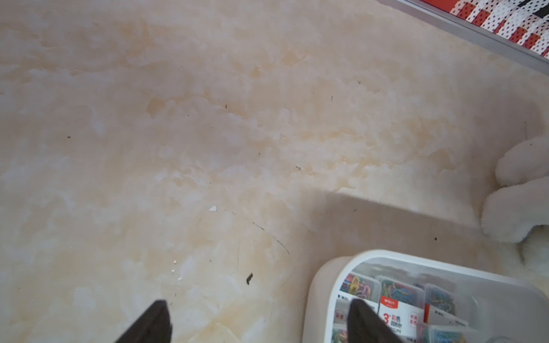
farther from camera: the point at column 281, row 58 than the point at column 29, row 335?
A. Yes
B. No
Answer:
A
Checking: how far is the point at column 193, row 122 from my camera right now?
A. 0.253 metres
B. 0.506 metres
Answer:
A
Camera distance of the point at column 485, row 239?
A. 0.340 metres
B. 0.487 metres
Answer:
A
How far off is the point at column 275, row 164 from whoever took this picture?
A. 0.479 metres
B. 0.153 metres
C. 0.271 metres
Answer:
C
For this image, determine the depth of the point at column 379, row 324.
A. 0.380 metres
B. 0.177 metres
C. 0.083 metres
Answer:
C
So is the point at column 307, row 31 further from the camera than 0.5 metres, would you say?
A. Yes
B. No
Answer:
B
